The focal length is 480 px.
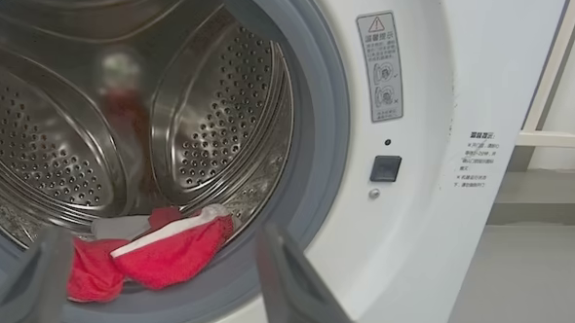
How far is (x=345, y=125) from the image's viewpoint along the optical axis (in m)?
0.382

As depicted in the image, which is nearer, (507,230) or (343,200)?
(343,200)

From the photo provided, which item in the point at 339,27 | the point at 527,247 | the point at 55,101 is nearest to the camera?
the point at 339,27

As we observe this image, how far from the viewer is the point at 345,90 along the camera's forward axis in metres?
0.370

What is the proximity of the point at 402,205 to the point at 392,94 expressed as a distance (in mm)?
100

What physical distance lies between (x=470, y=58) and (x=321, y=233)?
171 millimetres

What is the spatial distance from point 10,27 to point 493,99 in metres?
0.540

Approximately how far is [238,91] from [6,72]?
0.325m

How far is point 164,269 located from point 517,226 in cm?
132.5

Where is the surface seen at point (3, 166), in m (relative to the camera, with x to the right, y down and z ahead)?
(-0.410, 0.009, 0.623)

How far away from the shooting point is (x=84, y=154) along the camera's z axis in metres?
0.668

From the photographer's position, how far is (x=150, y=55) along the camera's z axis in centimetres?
64.0

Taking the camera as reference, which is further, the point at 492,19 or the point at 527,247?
the point at 527,247

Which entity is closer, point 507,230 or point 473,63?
point 473,63

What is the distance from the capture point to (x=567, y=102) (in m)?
1.660

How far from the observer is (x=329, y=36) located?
0.349 metres

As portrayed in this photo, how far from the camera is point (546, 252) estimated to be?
4.579 feet

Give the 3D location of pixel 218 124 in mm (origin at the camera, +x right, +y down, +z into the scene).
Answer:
(-99, -55, 697)

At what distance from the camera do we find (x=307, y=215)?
0.403 meters

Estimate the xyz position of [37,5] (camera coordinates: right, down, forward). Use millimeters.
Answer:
(-310, -200, 545)

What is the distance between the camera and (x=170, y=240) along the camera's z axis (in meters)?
0.442

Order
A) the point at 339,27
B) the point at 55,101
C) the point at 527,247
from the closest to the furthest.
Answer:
the point at 339,27, the point at 55,101, the point at 527,247

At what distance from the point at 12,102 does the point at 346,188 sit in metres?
0.480
